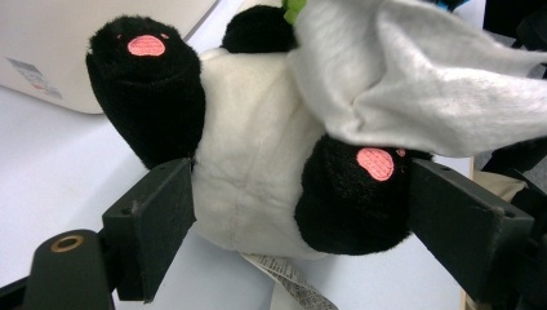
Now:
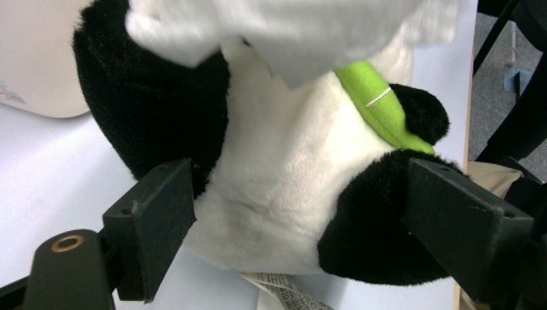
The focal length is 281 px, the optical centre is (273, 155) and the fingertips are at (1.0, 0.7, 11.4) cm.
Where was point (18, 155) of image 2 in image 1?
[52, 146]
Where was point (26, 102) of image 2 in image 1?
[63, 98]
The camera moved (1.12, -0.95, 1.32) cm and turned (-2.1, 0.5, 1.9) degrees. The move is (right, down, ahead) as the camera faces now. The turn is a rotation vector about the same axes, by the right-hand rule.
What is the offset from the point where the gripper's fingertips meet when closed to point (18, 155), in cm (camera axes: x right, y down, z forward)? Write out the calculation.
Same point in image 1: (52, 146)
Lens distortion: small
Without the rotation = (52, 146) rotated by (2.1, -0.5, -1.9) degrees = (47, 143)
Parallax in x = 47 - 18 = 29 px
Pixels from centre = 47 - 273 = -226 px
Depth = (focal length · move right - pixels from centre · move ahead) / parallax = (281 · 1.12 - (-226) · 1.32) / 29 = (314.72 - (-298.32)) / 29 = 613.04 / 29 = 21.1 cm
Right of the camera ≈ -19.4 cm
Down from the camera ≈ 0.0 cm
Offset = (right, down, depth) - fingertips = (-19.4, 0.0, 21.1) - (1.0, 0.7, 11.4) = (-20.4, -0.7, 9.7) cm
Between the fingers? no
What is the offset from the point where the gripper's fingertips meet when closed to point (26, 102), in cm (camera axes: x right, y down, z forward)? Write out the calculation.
Same point in image 1: (63, 98)
Lens distortion: small
Without the rotation = (63, 98) rotated by (2.1, -0.5, -1.9) degrees = (56, 94)
Parallax in x = 56 - 26 = 30 px
Pixels from centre = 56 - 273 = -217 px
Depth = (focal length · move right - pixels from centre · move ahead) / parallax = (281 · 1.12 - (-217) · 1.32) / 30 = (314.72 - (-286.44)) / 30 = 601.16 / 30 = 20.0 cm
Right of the camera ≈ -17.8 cm
Down from the camera ≈ -3.8 cm
Offset = (right, down, depth) - fingertips = (-17.8, -3.8, 20.0) - (1.0, 0.7, 11.4) = (-18.8, -4.5, 8.6) cm
Between the fingers? no
